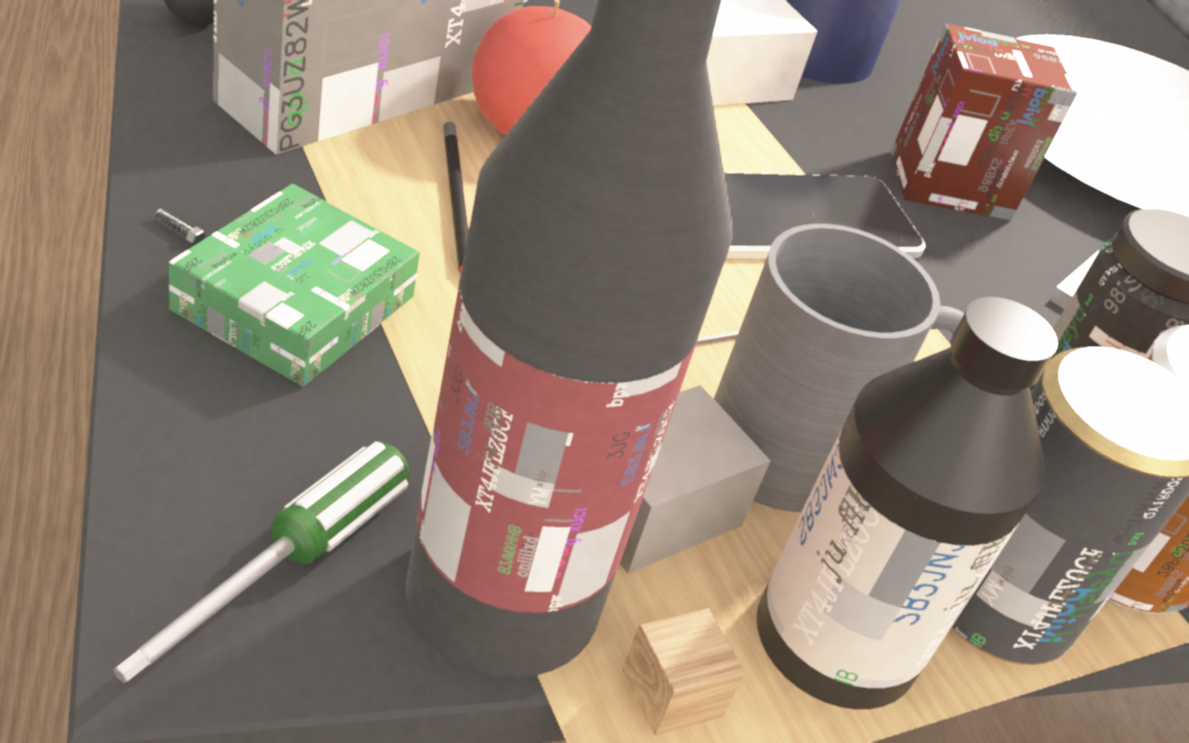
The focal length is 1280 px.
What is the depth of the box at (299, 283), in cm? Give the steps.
Actual size: about 8.2 cm
Endpoints: (213, 233), (375, 327)
Apparent size = sqrt((375 - 213)^2 + (327 - 233)^2) = 187 px
Depth = focal length * actual size / apparent size = 1280 * 8.2 / 187 = 56.1 cm
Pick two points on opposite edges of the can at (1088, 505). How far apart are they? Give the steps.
Actual size: about 13.0 cm
Endpoints: (1035, 664), (1138, 357)
Apparent size = sqrt((1138 - 1035)^2 + (664 - 357)^2) = 324 px
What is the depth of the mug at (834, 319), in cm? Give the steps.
Actual size: about 10.1 cm
Endpoints: (742, 428), (897, 247)
Apparent size = sqrt((897 - 742)^2 + (428 - 247)^2) = 238 px
Depth = focal length * actual size / apparent size = 1280 * 10.1 / 238 = 54.3 cm
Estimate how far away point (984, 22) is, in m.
0.99
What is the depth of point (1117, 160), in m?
0.86
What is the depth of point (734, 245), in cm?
68.5
